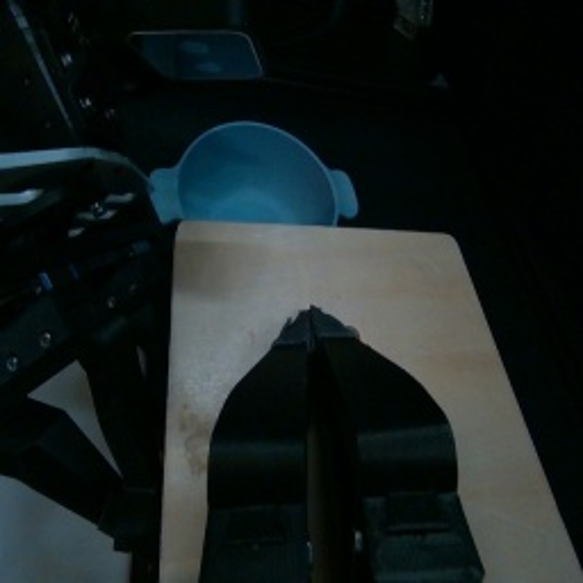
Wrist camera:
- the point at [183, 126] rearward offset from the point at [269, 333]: 25.8 cm
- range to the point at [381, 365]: 9.7 cm
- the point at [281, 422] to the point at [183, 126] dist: 37.9 cm
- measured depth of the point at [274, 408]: 8.2 cm
